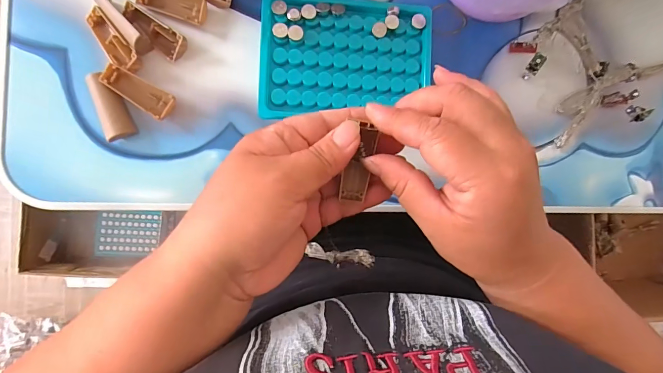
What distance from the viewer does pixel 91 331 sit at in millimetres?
174

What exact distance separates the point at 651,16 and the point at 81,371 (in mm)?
499

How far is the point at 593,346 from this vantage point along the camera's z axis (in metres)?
0.204

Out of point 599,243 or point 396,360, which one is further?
point 599,243

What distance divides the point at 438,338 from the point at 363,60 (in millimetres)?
203

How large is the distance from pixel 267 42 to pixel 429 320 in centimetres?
22.2

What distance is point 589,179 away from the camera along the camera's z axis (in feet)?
1.041

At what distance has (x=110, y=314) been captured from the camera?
0.174m

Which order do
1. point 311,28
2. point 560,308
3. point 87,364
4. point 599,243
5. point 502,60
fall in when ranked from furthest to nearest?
1. point 599,243
2. point 502,60
3. point 311,28
4. point 560,308
5. point 87,364

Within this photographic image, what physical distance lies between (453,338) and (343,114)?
0.463ft

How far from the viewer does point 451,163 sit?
175mm

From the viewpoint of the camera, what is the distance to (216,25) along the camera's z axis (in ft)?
0.940

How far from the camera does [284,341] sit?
0.189m

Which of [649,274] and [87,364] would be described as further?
[649,274]

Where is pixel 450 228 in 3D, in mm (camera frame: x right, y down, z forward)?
(63, 22, 190)

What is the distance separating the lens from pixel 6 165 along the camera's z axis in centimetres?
26.4

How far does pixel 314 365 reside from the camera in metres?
0.172

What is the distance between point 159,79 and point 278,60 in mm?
92

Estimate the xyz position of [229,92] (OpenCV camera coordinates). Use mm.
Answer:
(-80, -74, 284)

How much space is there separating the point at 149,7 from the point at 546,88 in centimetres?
33.4

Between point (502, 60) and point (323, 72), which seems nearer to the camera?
point (323, 72)

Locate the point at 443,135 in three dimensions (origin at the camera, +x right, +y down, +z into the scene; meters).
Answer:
(0.055, -0.025, 0.176)

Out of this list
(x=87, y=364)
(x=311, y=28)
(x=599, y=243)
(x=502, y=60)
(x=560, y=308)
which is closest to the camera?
(x=87, y=364)
